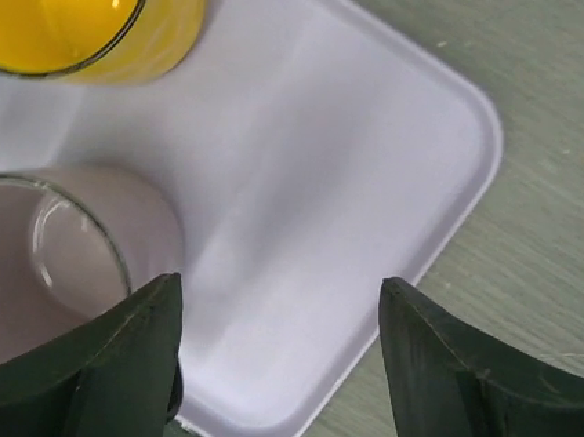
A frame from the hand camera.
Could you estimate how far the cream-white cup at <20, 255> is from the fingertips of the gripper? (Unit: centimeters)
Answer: roughly 17.2 cm
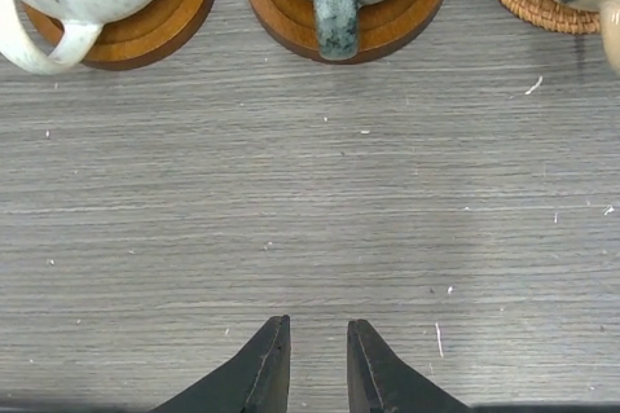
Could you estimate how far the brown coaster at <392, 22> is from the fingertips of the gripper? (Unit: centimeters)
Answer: roughly 17.7 cm
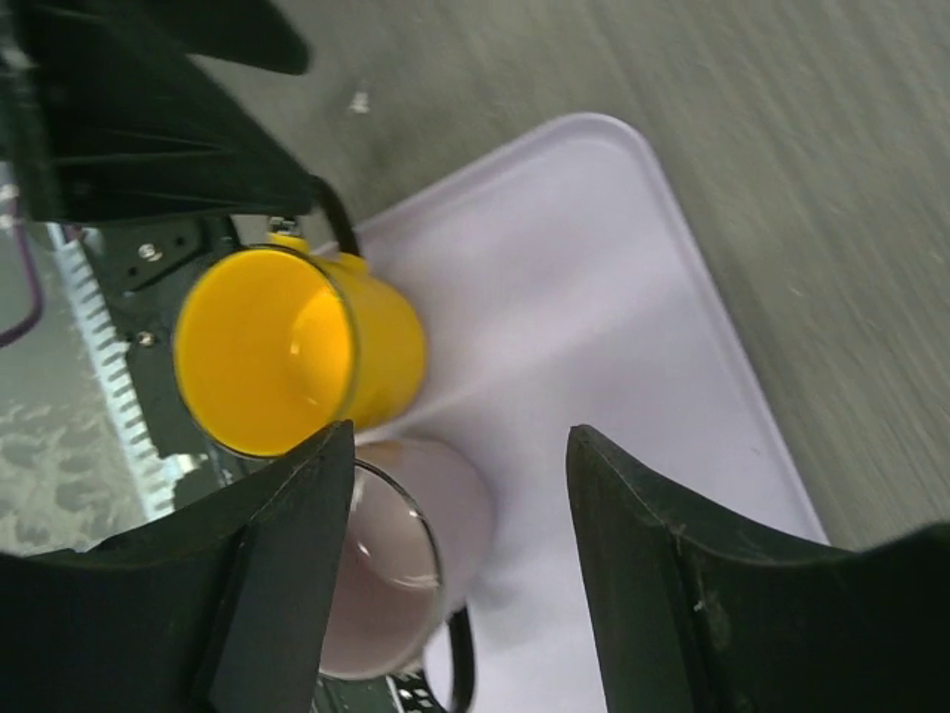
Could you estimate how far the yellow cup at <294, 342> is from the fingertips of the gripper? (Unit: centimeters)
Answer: roughly 18.5 cm
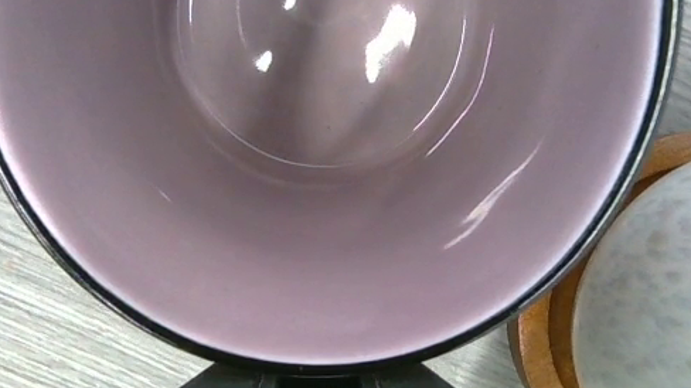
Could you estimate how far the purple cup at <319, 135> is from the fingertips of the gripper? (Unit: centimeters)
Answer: roughly 4.7 cm
